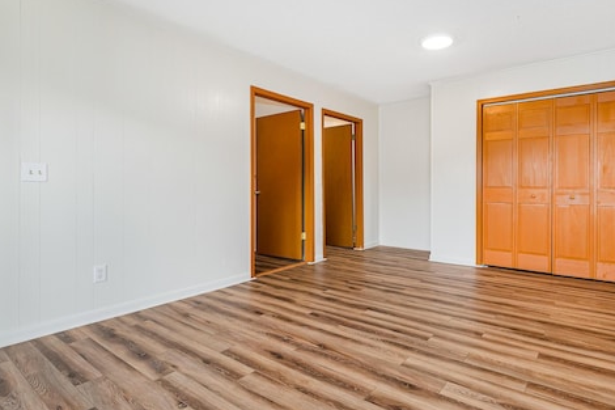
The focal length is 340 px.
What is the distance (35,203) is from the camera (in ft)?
8.29

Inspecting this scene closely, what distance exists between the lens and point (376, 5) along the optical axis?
101 inches

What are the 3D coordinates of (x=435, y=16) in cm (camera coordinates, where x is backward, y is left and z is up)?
(-267, -107, 156)

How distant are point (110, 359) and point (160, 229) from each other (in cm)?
117

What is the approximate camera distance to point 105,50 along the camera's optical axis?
2.79 metres

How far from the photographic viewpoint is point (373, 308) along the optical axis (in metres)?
2.88

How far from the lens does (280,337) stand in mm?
2405

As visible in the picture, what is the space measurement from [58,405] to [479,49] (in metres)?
4.13

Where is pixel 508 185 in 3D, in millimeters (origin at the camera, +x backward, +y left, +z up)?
(-3895, -2443, 240)

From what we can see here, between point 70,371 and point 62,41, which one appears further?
point 62,41

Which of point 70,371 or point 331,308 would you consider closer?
point 70,371

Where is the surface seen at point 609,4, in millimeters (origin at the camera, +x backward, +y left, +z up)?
(-2328, -2322, 1539)

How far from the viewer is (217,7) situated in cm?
273

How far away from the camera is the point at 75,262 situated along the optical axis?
8.88 feet

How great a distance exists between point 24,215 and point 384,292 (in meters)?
2.83

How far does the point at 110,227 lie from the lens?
9.40 ft

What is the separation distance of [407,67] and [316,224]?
7.56 ft

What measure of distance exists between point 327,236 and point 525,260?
312cm

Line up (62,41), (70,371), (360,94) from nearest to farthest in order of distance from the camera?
(70,371), (62,41), (360,94)

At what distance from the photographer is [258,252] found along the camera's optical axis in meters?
5.41

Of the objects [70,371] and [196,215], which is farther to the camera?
[196,215]

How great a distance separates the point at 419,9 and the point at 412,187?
128 inches

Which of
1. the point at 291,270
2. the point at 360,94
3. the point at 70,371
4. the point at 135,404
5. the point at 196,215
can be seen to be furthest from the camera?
the point at 360,94
